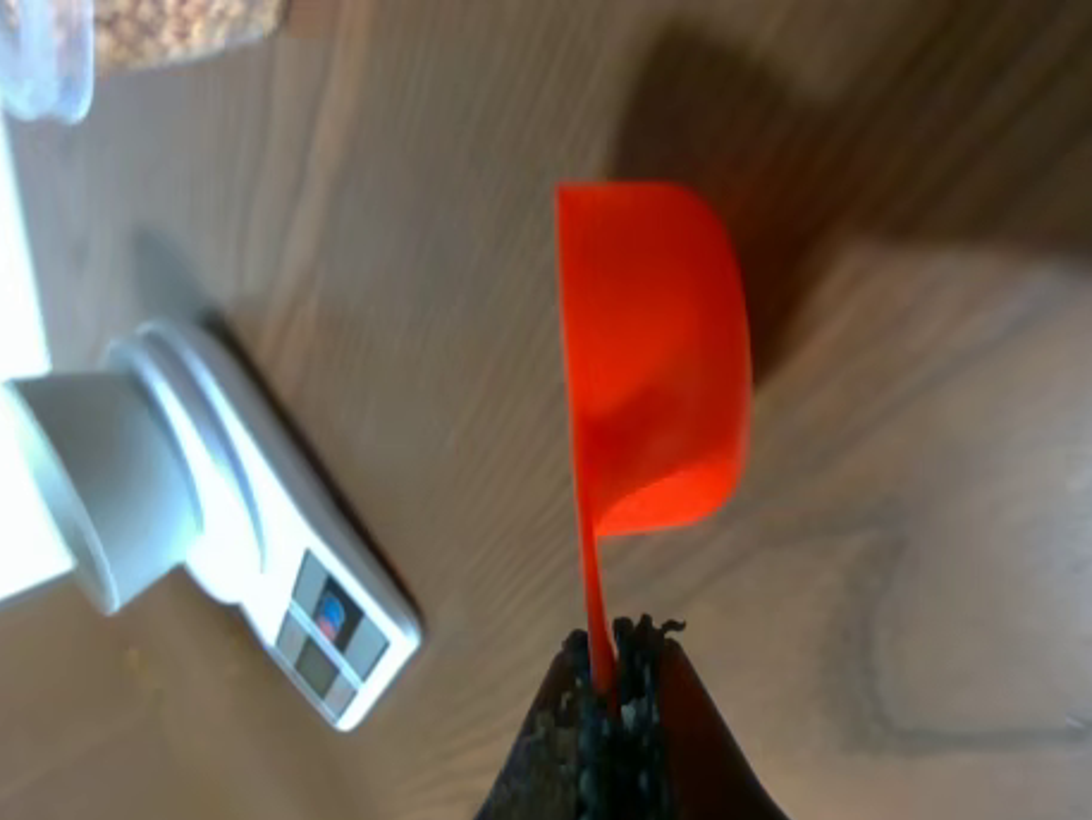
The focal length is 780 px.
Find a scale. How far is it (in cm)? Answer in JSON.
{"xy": [173, 476], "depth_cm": 35.0}
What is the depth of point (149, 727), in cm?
100.9
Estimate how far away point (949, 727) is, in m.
0.164
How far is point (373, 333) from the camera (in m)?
0.273
